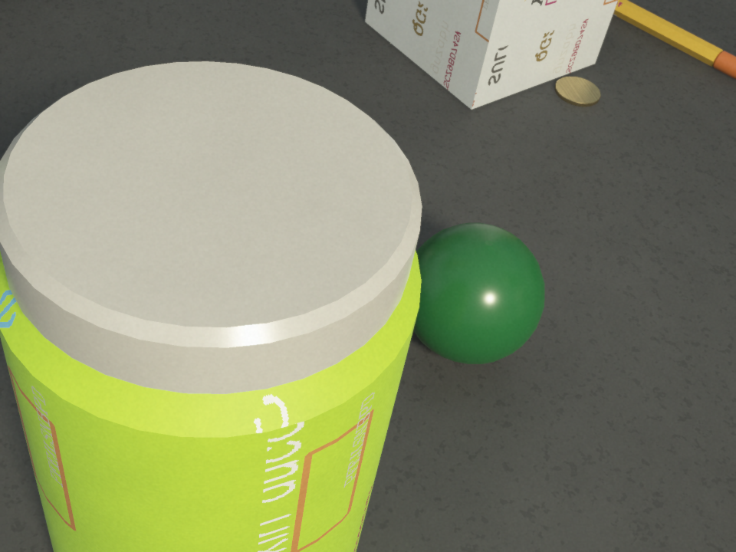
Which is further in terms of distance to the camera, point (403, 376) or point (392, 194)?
point (403, 376)

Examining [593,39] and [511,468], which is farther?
[593,39]

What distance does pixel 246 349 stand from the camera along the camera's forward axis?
0.424 ft

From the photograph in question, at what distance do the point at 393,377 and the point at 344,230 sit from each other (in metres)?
0.031

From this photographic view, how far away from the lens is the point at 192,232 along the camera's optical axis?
0.459 ft

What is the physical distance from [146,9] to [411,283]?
0.284 metres

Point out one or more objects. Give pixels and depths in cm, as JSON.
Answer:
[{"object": "ball", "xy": [478, 294], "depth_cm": 25.4}, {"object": "coin", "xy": [577, 91], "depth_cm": 39.6}]

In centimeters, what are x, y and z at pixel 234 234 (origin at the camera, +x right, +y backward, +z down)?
(-2.1, -14.1, -0.6)

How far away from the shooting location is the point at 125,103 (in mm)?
160

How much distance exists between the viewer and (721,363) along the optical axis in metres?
0.299

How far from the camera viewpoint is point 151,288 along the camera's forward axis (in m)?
0.131

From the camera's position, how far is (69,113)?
156 millimetres

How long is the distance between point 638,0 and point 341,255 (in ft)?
1.249

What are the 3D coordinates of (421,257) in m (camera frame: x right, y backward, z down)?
(0.016, -0.267, -0.006)

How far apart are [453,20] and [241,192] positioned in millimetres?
243

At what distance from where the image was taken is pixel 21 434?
247mm

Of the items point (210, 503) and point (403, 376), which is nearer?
point (210, 503)

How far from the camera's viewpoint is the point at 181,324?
127mm
